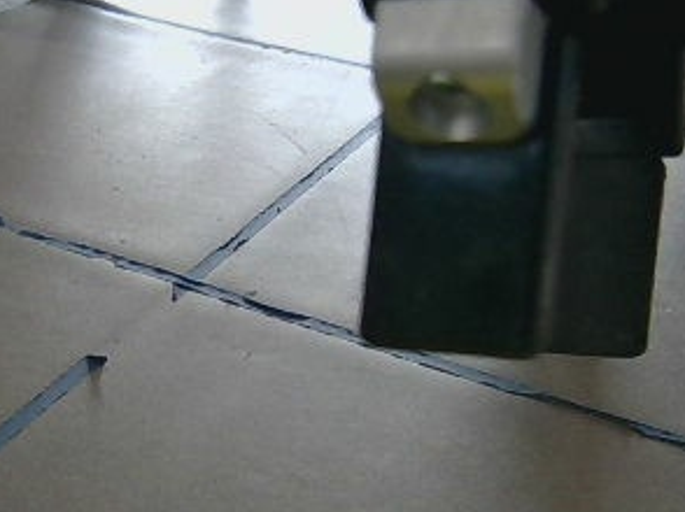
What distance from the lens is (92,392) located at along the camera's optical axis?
0.510 m

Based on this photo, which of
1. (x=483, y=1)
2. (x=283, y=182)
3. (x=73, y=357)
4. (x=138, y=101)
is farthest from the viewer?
(x=138, y=101)

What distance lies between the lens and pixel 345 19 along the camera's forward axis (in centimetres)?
107.3

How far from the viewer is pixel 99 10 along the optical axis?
104.4 cm

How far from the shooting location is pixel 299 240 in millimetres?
666

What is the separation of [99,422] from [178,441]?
39 mm

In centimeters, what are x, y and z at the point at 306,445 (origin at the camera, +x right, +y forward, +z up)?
(-1.6, 49.2, -8.7)

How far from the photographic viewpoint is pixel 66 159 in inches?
29.18

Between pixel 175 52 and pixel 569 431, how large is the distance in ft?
1.844

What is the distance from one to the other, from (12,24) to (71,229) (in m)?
0.404

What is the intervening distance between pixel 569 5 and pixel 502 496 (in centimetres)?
34.6

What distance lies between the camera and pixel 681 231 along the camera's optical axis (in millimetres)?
728

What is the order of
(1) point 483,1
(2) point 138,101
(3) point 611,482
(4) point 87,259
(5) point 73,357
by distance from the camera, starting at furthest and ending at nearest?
(2) point 138,101 > (4) point 87,259 > (5) point 73,357 > (3) point 611,482 > (1) point 483,1

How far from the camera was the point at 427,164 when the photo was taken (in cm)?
16.7

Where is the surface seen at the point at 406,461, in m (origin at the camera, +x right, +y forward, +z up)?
(0.029, 0.489, -0.093)

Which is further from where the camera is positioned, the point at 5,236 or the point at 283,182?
the point at 283,182

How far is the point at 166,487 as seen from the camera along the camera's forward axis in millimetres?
455

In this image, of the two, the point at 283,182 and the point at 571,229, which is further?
the point at 283,182

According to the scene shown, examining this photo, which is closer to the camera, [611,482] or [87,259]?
[611,482]

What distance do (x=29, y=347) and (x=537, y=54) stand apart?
429mm

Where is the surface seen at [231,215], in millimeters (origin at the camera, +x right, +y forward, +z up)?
(-70, 690, 26)

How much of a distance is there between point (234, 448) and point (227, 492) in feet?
0.103

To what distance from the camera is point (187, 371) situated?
53.5 cm
